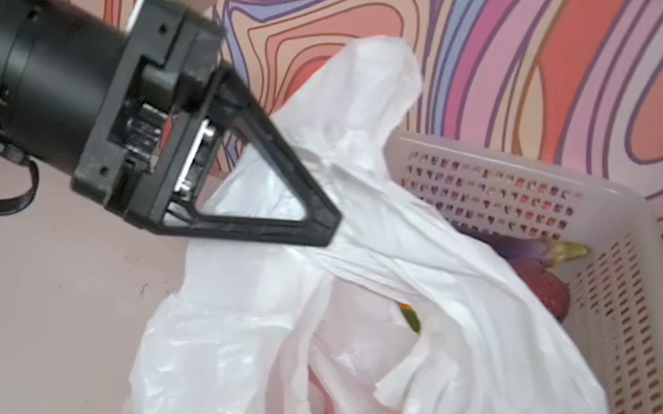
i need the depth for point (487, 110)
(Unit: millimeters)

approximately 616 mm

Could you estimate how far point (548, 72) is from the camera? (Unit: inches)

approximately 23.1 in

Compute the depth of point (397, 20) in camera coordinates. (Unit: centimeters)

approximately 60.0 cm

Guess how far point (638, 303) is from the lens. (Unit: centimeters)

approximately 51.5 cm

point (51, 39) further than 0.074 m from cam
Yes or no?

yes

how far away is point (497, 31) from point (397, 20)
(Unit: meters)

approximately 0.090 m

